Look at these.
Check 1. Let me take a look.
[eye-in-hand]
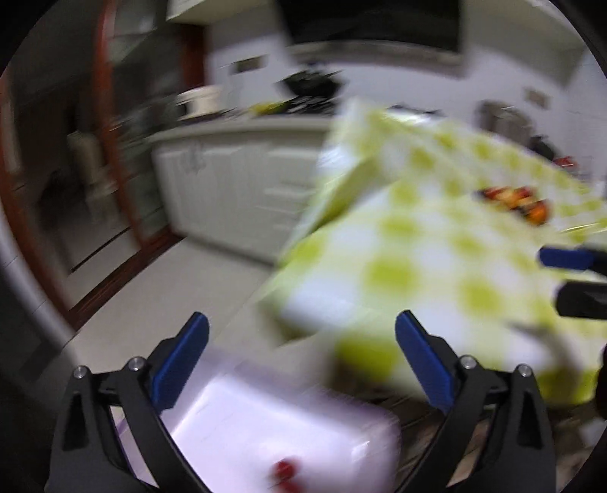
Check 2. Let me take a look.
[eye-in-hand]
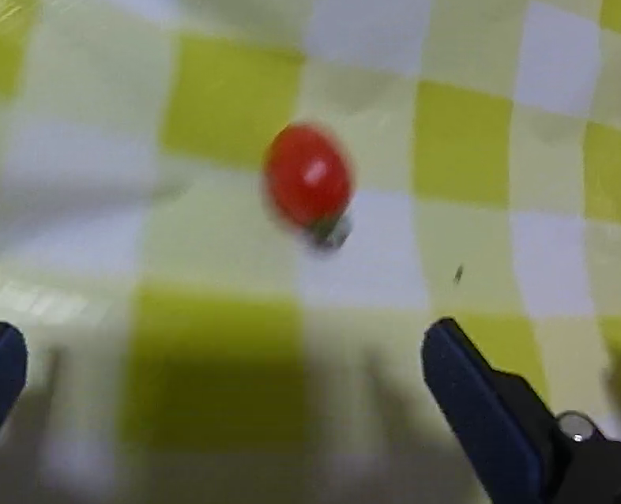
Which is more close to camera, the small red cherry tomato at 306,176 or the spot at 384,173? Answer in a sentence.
From the camera's viewpoint, the closer of the small red cherry tomato at 306,176 and the spot at 384,173 is the small red cherry tomato at 306,176.

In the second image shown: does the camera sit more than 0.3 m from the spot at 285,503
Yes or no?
no

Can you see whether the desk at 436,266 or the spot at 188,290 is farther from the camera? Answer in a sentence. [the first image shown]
Of the pair the desk at 436,266 and the spot at 188,290, the one farther out is the spot at 188,290.

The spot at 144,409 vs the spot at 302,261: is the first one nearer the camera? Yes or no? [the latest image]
yes

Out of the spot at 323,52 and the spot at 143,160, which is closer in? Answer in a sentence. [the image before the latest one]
Between the spot at 323,52 and the spot at 143,160, the one more in the foreground is the spot at 323,52.

